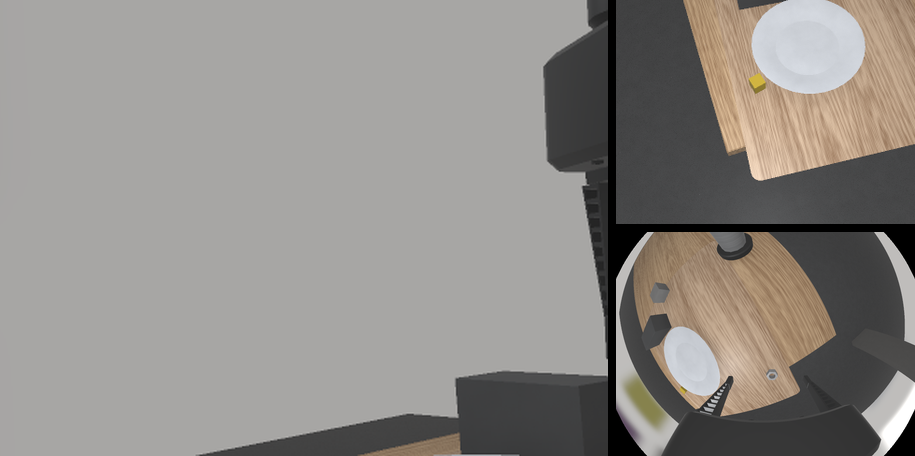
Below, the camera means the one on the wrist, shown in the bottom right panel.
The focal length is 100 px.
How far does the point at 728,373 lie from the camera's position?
0.263 m

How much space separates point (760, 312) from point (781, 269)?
116 mm

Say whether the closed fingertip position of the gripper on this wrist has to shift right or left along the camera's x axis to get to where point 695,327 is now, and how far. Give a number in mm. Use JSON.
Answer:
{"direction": "left", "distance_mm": 194}

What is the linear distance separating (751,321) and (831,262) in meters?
1.406

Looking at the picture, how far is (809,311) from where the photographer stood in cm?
21.7

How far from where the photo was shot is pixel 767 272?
19.0 centimetres

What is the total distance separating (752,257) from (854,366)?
190.6cm

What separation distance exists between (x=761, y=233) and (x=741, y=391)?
0.463m

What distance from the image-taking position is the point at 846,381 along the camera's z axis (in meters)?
1.289

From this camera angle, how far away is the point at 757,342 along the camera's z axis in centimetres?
23.7

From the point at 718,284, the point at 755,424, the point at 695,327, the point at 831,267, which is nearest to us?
the point at 755,424

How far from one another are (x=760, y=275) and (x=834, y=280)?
124.1 centimetres

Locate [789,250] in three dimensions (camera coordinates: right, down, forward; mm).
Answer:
(273, -1059, 770)

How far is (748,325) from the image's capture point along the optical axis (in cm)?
22.6

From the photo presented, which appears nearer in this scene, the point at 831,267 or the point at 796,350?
the point at 796,350

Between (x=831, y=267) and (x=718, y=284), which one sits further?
(x=831, y=267)

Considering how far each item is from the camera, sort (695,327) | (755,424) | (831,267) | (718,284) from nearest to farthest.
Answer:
(755,424) → (718,284) → (695,327) → (831,267)

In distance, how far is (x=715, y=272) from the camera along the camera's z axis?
0.186 meters

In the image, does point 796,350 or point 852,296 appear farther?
point 852,296

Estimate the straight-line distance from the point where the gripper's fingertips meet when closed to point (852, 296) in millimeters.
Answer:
1545

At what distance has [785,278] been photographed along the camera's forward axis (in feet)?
0.641

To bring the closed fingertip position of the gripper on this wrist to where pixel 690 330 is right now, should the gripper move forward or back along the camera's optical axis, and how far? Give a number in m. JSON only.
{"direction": "forward", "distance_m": 0.067}

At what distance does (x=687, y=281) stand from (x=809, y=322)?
1.135 ft

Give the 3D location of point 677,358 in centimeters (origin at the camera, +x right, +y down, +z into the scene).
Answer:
(-29.4, 4.8, 24.8)

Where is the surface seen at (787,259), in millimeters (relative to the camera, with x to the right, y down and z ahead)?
(53, -202, 179)

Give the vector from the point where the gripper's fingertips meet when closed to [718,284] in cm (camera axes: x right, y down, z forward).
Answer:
(-11.8, -19.4, 5.6)

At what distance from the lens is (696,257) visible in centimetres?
16.4
